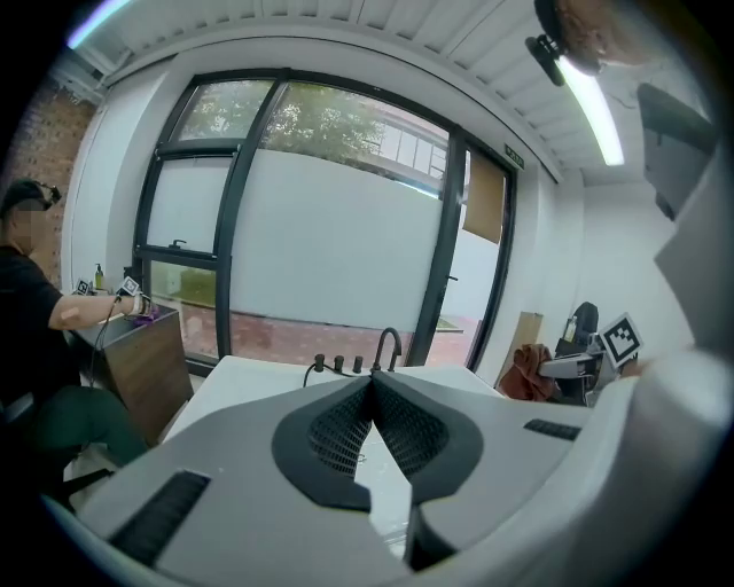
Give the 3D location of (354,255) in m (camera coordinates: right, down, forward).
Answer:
(-0.095, -0.260, 1.161)

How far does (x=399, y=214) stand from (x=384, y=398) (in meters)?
1.287

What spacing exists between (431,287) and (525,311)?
1062 millimetres

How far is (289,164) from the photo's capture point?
36.06 inches

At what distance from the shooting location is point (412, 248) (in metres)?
1.271

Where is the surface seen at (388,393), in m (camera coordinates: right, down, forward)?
(0.011, 0.057, 0.089)

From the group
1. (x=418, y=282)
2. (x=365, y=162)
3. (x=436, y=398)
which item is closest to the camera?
(x=436, y=398)

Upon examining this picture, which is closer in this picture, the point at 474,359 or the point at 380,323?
the point at 380,323

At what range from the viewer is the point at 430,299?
1364mm

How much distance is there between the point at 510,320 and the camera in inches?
58.21

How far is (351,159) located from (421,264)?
0.926 m

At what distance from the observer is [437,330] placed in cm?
151.2

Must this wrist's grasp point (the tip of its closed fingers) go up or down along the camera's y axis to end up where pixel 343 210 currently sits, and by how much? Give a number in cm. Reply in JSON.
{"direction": "up", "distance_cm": 60.3}

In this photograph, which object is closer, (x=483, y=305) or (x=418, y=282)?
(x=418, y=282)

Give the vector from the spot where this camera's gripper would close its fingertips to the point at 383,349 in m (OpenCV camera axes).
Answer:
(0.113, 0.408, 1.270)

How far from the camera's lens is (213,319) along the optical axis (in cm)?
96.7

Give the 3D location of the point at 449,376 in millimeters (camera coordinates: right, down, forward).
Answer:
(498, 522, 962)

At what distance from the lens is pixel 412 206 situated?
1206 mm

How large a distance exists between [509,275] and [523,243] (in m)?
0.374

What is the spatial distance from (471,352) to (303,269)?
1.890 meters

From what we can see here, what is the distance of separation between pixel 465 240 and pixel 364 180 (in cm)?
100.0

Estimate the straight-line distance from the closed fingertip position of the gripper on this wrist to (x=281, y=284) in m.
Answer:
1.127

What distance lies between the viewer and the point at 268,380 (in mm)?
666

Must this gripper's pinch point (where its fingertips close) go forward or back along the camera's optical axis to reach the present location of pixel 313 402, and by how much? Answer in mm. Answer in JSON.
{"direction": "back", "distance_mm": 39}

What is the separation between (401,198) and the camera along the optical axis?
1170 mm

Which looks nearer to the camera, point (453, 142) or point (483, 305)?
point (453, 142)

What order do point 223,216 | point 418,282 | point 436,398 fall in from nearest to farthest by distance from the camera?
point 436,398 → point 223,216 → point 418,282
